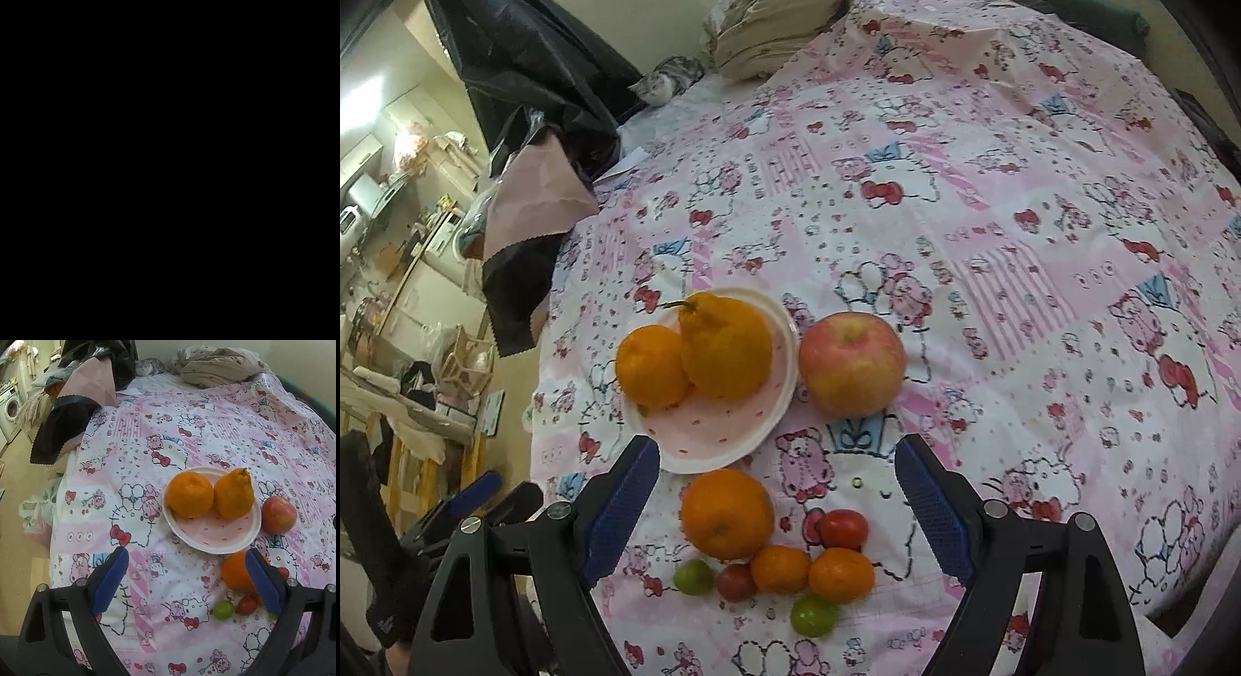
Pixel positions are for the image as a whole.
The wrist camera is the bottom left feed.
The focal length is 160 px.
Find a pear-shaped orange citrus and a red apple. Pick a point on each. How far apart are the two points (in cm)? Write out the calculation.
Pear-shaped orange citrus: at (233, 495), depth ≈ 26.1 cm
Red apple: at (278, 514), depth ≈ 26.8 cm
Offset in the image plane ≈ 10.3 cm
Depth offset = 26.8 - 26.1 = 0.7 cm
Distance = √(offset in the image plane² + depth offset²) = √(10.3² + 0.7²) = 10.3 cm
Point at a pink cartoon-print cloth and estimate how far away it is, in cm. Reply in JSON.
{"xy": [237, 425], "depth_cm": 50.6}
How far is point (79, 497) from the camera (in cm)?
26.9
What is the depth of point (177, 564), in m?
0.247
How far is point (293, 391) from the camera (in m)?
0.803
